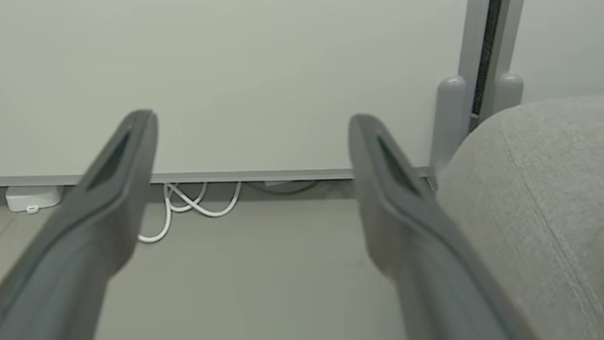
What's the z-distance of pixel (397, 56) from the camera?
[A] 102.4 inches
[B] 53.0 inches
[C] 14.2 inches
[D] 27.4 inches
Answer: [D]
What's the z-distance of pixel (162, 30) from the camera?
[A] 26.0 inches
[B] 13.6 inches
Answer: [A]
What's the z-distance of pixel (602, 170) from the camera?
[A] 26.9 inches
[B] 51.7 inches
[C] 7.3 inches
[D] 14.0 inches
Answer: [D]
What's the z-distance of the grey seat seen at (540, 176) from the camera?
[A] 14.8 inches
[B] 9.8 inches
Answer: [A]
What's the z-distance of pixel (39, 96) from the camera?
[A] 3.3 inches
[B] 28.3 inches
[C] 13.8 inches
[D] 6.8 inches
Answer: [B]
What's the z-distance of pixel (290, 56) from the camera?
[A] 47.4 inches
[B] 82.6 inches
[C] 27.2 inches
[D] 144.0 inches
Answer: [C]
